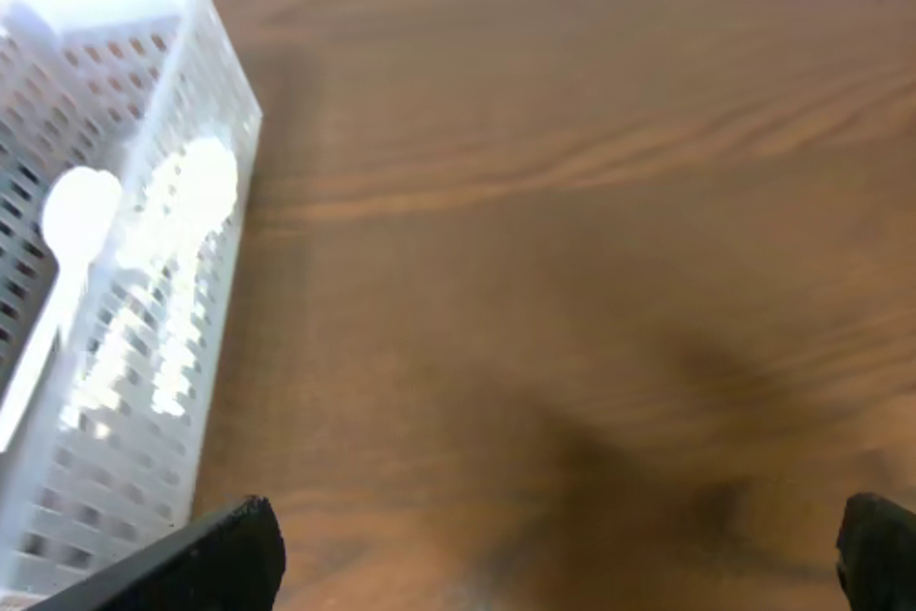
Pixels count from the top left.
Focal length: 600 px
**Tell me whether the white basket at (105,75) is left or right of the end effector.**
Hmm, left.

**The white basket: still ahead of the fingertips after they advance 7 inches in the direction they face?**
Yes

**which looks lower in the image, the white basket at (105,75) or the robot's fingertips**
In the image, the robot's fingertips appear lower than the white basket at (105,75).

